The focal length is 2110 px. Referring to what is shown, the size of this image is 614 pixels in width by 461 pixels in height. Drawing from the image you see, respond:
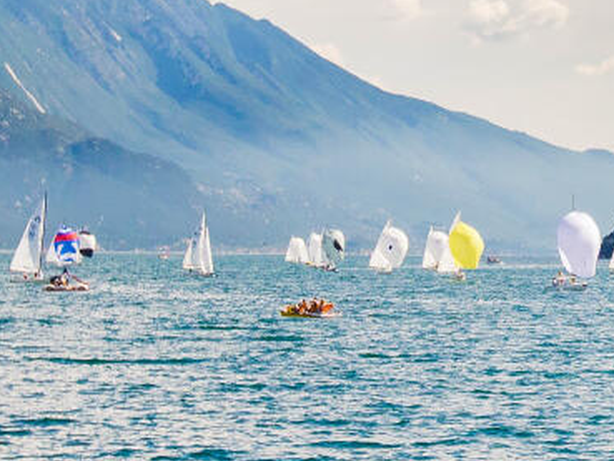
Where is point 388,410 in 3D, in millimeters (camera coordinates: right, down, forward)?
(2749, 5964, 71575)

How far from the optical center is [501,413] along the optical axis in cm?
6915

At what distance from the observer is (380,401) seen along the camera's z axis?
7508 cm

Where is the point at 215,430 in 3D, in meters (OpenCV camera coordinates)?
(-2.53, 5.88, 65.03)

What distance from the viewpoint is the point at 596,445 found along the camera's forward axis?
2310 inches

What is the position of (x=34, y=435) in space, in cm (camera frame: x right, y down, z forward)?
(-749, 580, 6399)

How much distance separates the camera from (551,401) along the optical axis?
7342 cm

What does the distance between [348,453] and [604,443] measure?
708 centimetres

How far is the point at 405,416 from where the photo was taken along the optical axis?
68972 millimetres

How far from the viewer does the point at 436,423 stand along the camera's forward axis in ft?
218

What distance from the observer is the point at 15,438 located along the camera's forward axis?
63051mm

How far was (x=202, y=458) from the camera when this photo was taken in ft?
188

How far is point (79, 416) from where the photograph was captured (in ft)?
229
